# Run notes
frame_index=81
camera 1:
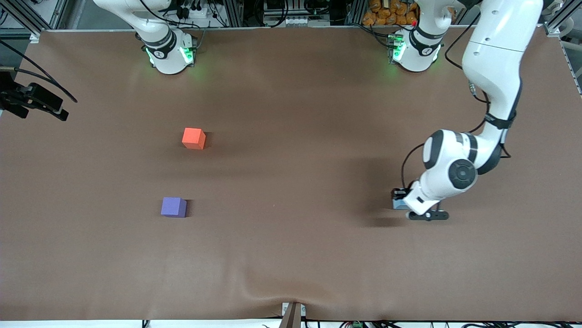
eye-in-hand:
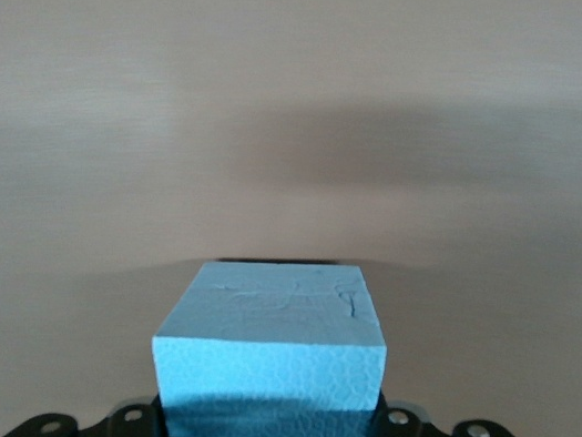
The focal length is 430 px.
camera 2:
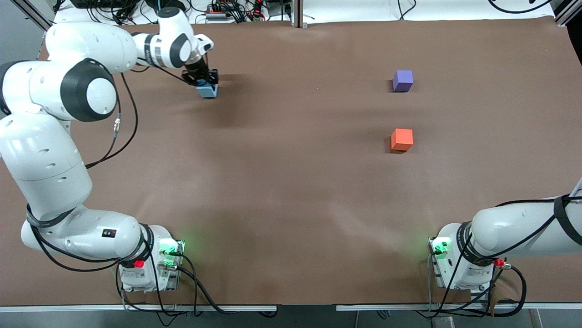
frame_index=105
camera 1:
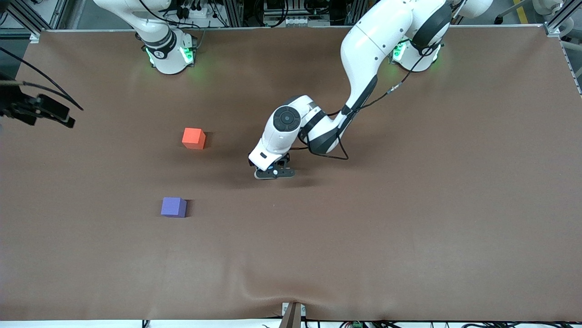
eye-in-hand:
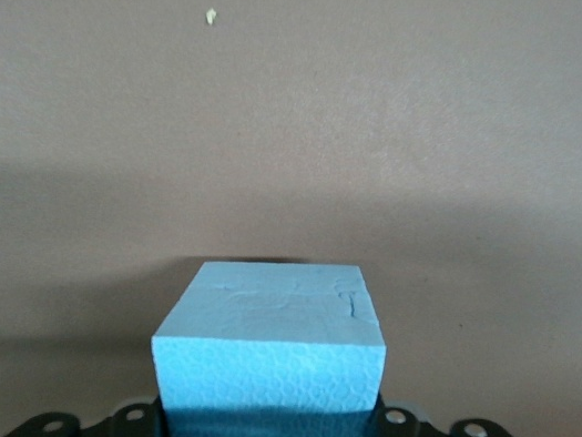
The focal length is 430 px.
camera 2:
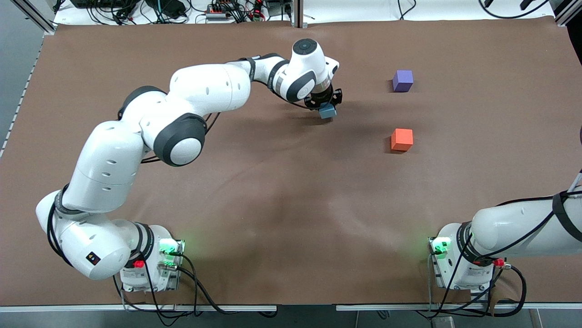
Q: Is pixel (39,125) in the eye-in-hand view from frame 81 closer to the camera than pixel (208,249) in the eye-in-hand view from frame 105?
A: yep
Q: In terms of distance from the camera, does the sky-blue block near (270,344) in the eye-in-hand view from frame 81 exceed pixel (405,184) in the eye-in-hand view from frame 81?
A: nope
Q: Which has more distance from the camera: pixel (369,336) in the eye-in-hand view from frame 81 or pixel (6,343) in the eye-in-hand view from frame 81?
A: pixel (6,343) in the eye-in-hand view from frame 81
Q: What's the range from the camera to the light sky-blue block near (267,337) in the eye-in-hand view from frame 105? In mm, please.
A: 109
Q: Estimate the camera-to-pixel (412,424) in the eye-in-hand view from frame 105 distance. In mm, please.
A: 110
